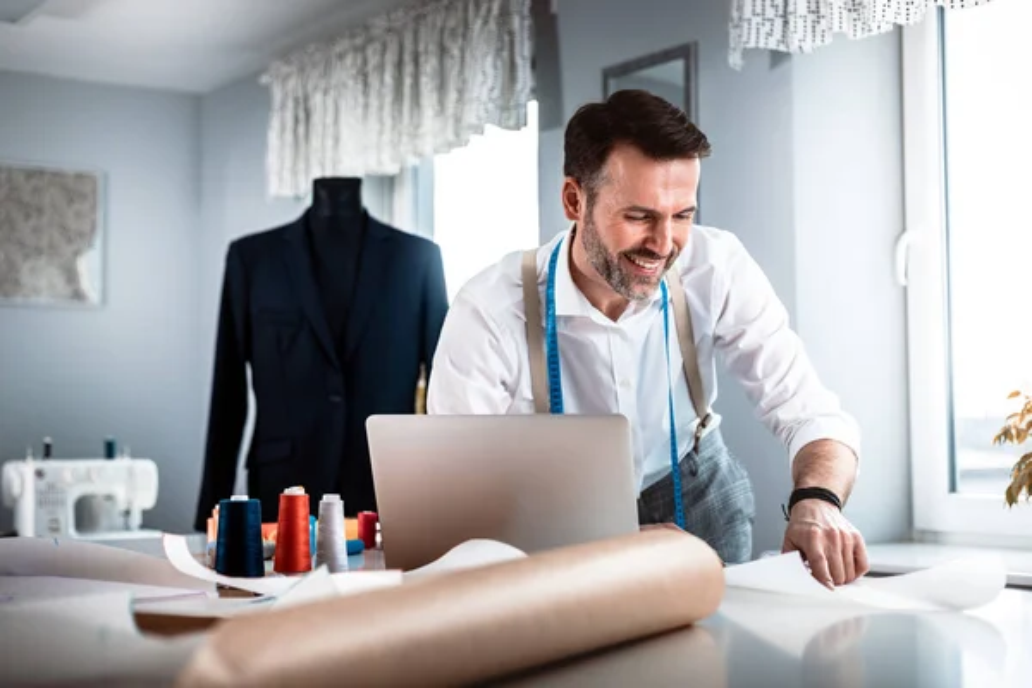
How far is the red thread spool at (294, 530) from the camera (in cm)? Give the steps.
Edge pixels: (292, 486), (292, 574)
True size ≈ 11.6 cm
Size in pixels = 574 − 486 = 88 px
Focal length ≈ 1200 px
Distance = focal length × true size / size in pixels = 1200 × 11.6 / 88 = 158.2 cm
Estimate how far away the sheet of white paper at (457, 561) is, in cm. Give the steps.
Edge pixels: (404, 574), (523, 550)
True size ≈ 10.7 cm
Size in pixels = √((523 − 404)² + (574 − 550)²) = 121 px
Distance = focal length × true size / size in pixels = 1200 × 10.7 / 121 = 106.1 cm
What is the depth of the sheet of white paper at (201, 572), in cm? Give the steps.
Edge pixels: (162, 537), (294, 584)
True size ≈ 15.1 cm
Size in pixels = √((294 − 162)² + (584 − 537)²) = 140 px
Distance = focal length × true size / size in pixels = 1200 × 15.1 / 140 = 129.4 cm
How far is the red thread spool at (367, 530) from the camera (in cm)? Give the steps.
Edge pixels: (367, 511), (367, 549)
True size ≈ 6.0 cm
Size in pixels = 549 − 511 = 38 px
Distance = focal length × true size / size in pixels = 1200 × 6.0 / 38 = 189.5 cm
